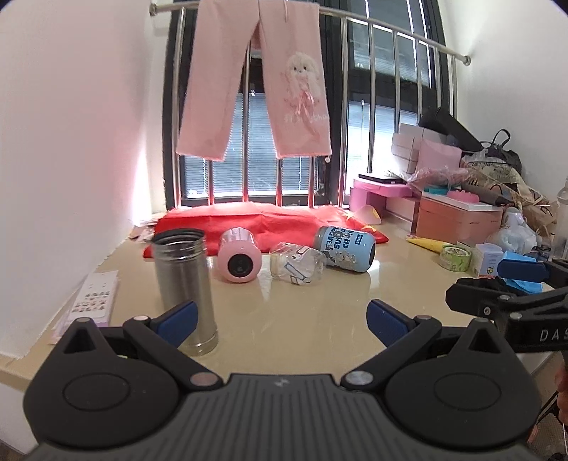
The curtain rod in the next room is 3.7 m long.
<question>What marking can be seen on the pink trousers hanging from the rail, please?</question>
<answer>There is a pale, white printed figure on one of the trouser legs.</answer>
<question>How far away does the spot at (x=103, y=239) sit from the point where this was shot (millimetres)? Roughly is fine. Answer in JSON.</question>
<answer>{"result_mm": 565}</answer>
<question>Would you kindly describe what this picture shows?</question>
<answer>A black robotic gripper is in front of a beige table holding a dark cylinder and several small rounded objects, with pink trousers hanging from a rail by a window and boxes and bags piled on the right.</answer>
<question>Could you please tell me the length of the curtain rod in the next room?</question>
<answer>The curtain rod in the next room is 3.7 m long.</answer>
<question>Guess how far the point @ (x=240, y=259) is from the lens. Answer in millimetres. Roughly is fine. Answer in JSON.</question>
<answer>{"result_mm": 457}</answer>
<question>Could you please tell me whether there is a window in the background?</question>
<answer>Yes, there is a window in the background.</answer>
